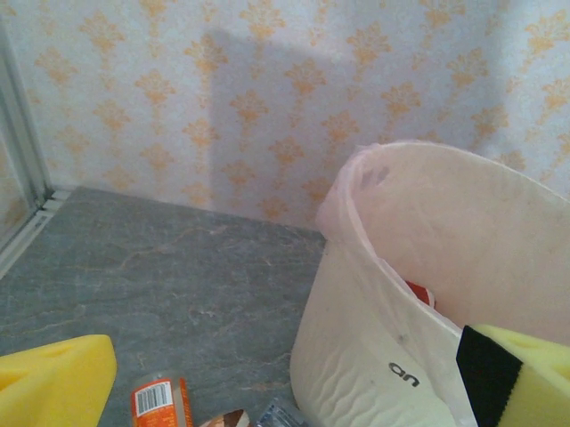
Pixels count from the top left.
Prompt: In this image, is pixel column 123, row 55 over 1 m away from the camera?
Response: No.

